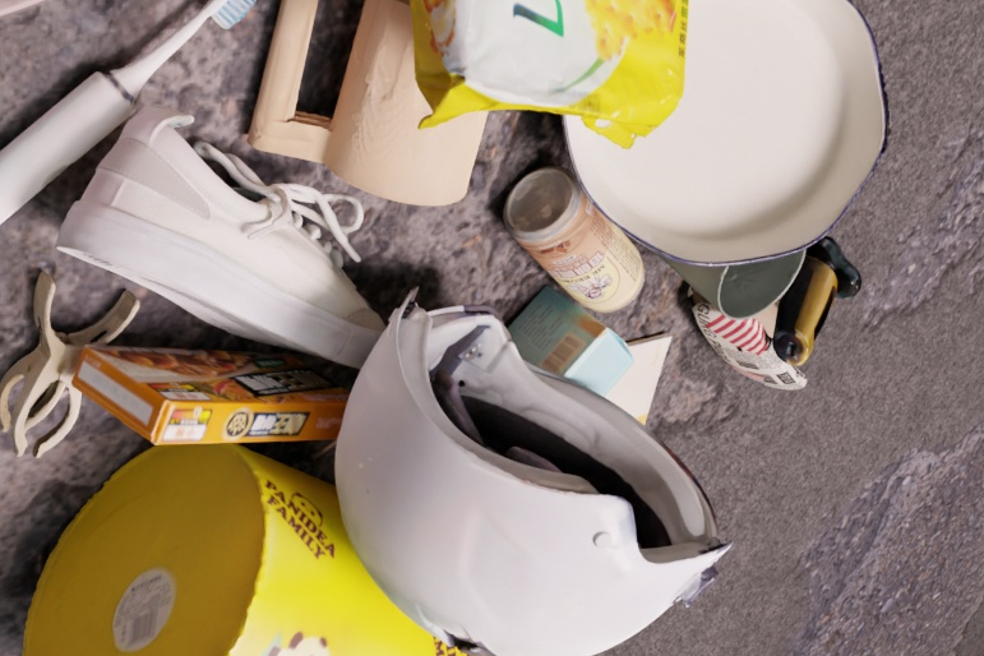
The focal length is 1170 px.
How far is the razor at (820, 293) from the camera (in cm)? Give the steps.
Edge pixels: (844, 253), (774, 348)
Physical size parallel to the image plane: about 9.8 cm
Apparent size = sqrt((844 - 774)^2 + (348 - 253)^2) = 118 px
Distance = focal length * physical size / apparent size = 1170 * 9.8 / 118 = 97.2 cm
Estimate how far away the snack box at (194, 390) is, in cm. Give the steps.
Edge pixels: (73, 385), (347, 394)
Physical size parallel to the image plane: about 15.5 cm
Apparent size = sqrt((347 - 73)^2 + (394 - 385)^2) = 274 px
Distance = focal length * physical size / apparent size = 1170 * 15.5 / 274 = 66.2 cm
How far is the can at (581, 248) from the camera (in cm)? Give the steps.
Edge pixels: (519, 179), (633, 302)
Physical size parallel to the image plane: about 11.6 cm
Apparent size = sqrt((633 - 519)^2 + (302 - 179)^2) = 168 px
Distance = focal length * physical size / apparent size = 1170 * 11.6 / 168 = 80.8 cm
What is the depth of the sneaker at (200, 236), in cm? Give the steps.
Edge pixels: (87, 184), (382, 329)
Physical size parallel to the image plane: about 18.1 cm
Apparent size = sqrt((382 - 87)^2 + (329 - 184)^2) = 329 px
Distance = focal length * physical size / apparent size = 1170 * 18.1 / 329 = 64.4 cm
